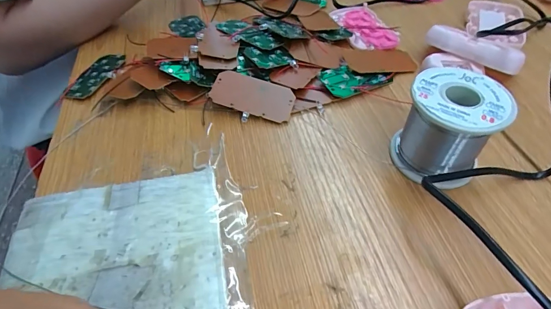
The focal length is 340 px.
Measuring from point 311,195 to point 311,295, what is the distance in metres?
0.07

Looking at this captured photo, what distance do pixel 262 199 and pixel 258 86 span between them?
0.11m

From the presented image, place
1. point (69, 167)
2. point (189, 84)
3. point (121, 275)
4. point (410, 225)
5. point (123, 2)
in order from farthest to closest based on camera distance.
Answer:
point (123, 2), point (189, 84), point (69, 167), point (410, 225), point (121, 275)

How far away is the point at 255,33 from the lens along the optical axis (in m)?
0.36

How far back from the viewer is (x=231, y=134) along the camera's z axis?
30.0cm

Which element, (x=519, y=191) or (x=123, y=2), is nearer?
(x=519, y=191)

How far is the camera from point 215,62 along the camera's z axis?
0.32m

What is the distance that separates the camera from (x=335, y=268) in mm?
223

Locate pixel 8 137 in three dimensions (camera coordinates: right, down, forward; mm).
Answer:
(-447, -28, 551)

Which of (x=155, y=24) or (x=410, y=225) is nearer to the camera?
(x=410, y=225)

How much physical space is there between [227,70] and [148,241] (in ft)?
0.56

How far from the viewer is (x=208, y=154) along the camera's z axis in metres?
0.28

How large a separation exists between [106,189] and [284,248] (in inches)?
5.46

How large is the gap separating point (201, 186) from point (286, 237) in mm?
73

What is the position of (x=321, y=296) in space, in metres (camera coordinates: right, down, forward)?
(0.027, 0.084, 0.212)

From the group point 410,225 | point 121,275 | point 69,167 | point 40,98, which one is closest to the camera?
point 121,275

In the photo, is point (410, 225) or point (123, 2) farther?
point (123, 2)

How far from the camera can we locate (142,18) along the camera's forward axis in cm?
41.8

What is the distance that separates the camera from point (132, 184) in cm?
25.7

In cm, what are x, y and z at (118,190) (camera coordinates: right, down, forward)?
(-11.8, 2.6, 25.3)

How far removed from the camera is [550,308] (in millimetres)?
170

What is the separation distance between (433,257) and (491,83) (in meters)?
0.12

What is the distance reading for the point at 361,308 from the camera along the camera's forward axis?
0.21m
